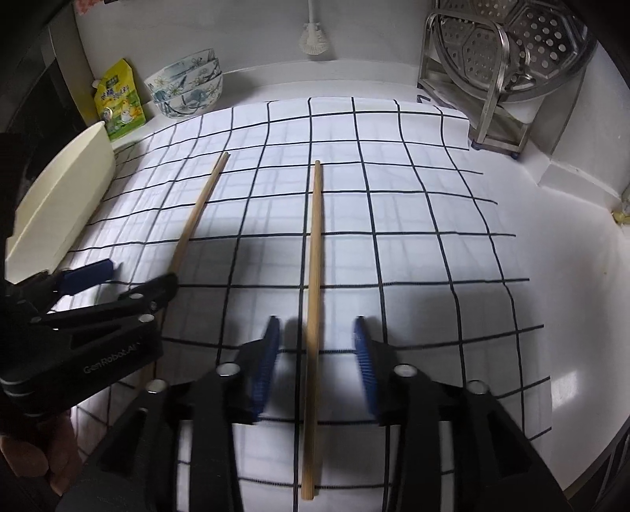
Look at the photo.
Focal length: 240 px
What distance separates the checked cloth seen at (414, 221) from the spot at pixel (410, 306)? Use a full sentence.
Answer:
A straight line from the checked cloth seen at (414, 221) to the spot at pixel (410, 306) would be 6.5 cm long.
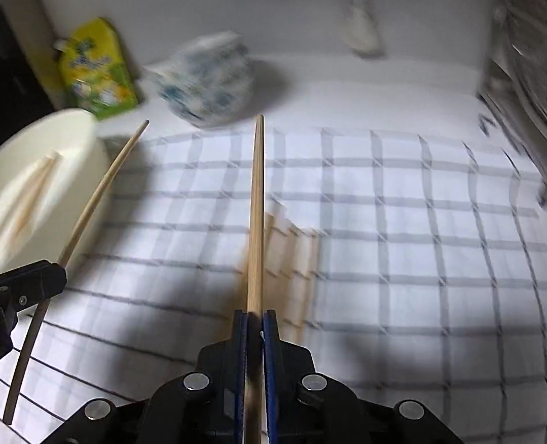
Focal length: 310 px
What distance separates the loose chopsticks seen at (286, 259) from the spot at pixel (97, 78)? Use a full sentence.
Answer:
A straight line from the loose chopsticks seen at (286, 259) to the spot at pixel (97, 78) would be 43.7 cm long.
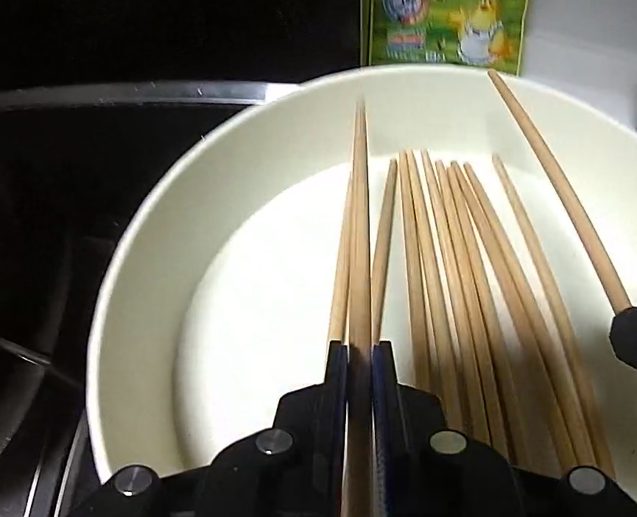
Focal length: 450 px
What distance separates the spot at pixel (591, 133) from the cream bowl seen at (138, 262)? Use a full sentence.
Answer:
A straight line from the spot at pixel (591, 133) to the cream bowl seen at (138, 262) would be 23.8 cm long.
